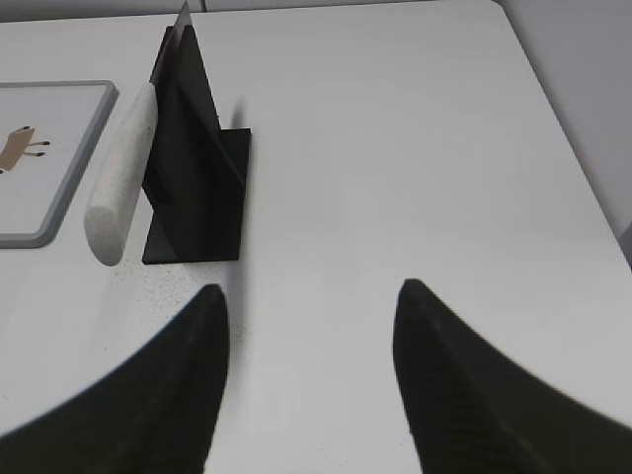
<question>How far is point (20, 276) from where the picture was taken?
[A] 84.3 centimeters [B] 123.3 centimeters [C] 39.4 centimeters [D] 57.6 centimeters</question>
<answer>[C]</answer>
<question>From this vantage point, how far off is point (402, 29)?
[A] 37.7 centimeters [B] 58.8 centimeters [C] 91.7 centimeters [D] 142.9 centimeters</question>
<answer>[B]</answer>
<question>What's nearer the camera in this picture, point (513, 196) or point (287, 439)?
[A] point (513, 196) [B] point (287, 439)</question>
<answer>[B]</answer>
<question>Is the camera more than 100 centimeters away from point (244, 73)?
[A] Yes [B] No</question>
<answer>[B]</answer>
<question>Is it point (436, 236) or point (161, 111) that's farther from the camera?
[A] point (161, 111) [B] point (436, 236)</question>
<answer>[B]</answer>
<question>What distance is there between point (287, 439) and point (244, 73)?
[A] 39.3 centimeters [B] 23.4 centimeters [C] 14.0 centimeters [D] 8.3 centimeters</question>
<answer>[A]</answer>
